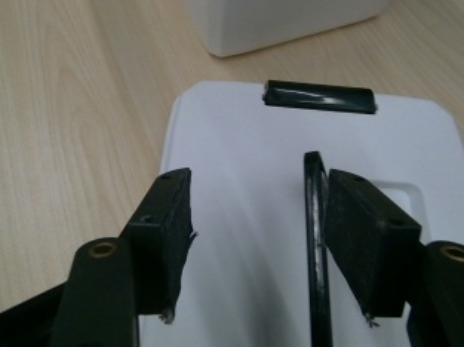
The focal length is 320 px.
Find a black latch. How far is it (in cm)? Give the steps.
Pixel: (320, 97)
Opposite edges: (264, 92), (374, 101)
Size in the image = sqrt((374 - 264)^2 + (101 - 92)^2) = 110 px
Real size ≈ 6.9 cm
Depth = focal length * real size / size in the image = 320 * 6.9 / 110 = 20.1 cm
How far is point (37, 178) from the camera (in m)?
0.198
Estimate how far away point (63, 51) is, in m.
0.236
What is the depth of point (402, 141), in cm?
19.1
